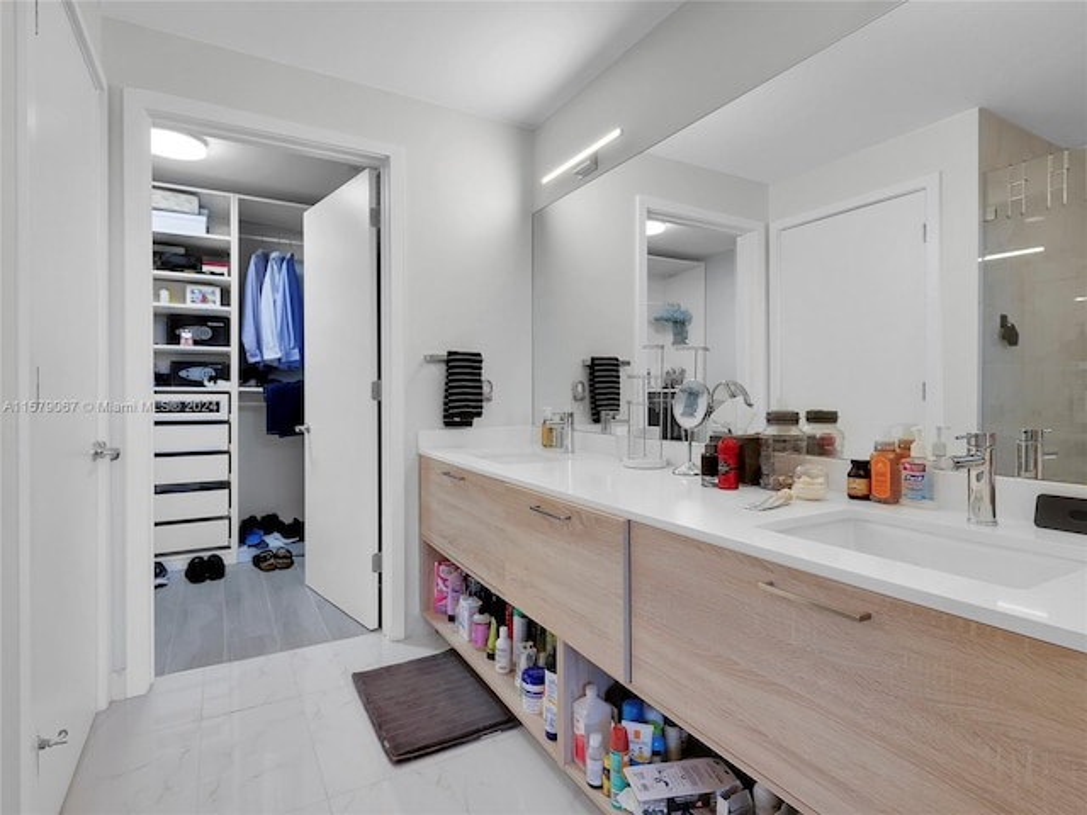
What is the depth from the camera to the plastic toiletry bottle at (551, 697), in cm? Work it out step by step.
Edges: (551, 644), (551, 741)
True size across the view ≈ 26.5 cm
Size in pixels = 741 - 644 = 97 px
Focal length ≈ 590 px
Distance = focal length · true size / size in pixels = 590 · 26.5 / 97 = 161.2 cm
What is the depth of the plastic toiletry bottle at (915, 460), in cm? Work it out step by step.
Edges: (916, 427), (917, 503)
True size across the view ≈ 16.7 cm
Size in pixels = √((917 - 916)² + (503 - 427)²) = 76 px
Distance = focal length · true size / size in pixels = 590 · 16.7 / 76 = 129.6 cm
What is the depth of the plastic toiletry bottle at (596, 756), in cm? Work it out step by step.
Edges: (595, 731), (595, 788)
True size across the view ≈ 13.7 cm
Size in pixels = 788 - 731 = 57 px
Distance = focal length · true size / size in pixels = 590 · 13.7 / 57 = 141.8 cm
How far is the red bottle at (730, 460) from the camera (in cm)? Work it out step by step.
Edges: (728, 436), (728, 490)
True size across the view ≈ 14.4 cm
Size in pixels = 490 - 436 = 54 px
Distance = focal length · true size / size in pixels = 590 · 14.4 / 54 = 157.3 cm
